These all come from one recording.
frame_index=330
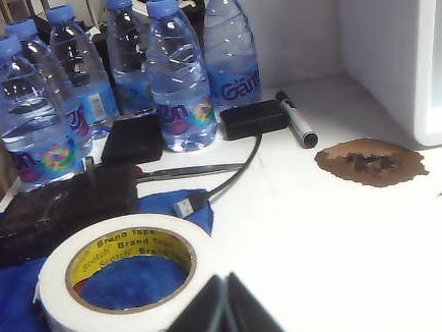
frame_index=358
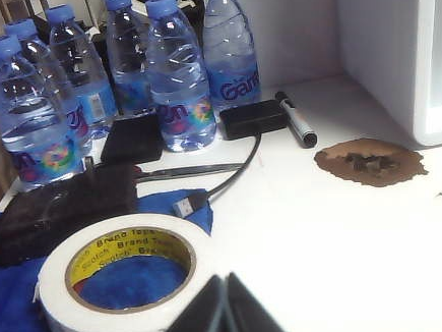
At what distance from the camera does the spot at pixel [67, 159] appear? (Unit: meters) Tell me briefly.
Roughly 0.496 m from the viewpoint.

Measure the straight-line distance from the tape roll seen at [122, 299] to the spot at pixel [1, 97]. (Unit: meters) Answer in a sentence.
It's about 0.265 m.

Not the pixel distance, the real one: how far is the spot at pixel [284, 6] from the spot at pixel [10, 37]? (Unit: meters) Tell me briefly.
Roughly 0.346 m.

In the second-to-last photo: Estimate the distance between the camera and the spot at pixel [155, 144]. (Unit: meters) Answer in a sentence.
It's roughly 0.542 m from the lens.

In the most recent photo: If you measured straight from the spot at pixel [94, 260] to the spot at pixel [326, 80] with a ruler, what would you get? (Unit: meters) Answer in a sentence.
It comes to 0.432 m.

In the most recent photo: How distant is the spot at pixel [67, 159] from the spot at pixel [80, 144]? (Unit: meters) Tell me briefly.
Roughly 0.039 m.

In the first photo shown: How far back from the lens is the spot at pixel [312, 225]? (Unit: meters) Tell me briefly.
0.376 m or so.

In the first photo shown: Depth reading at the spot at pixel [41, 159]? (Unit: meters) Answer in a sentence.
The depth is 0.480 m.

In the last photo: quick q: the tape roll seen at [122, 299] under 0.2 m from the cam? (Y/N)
N

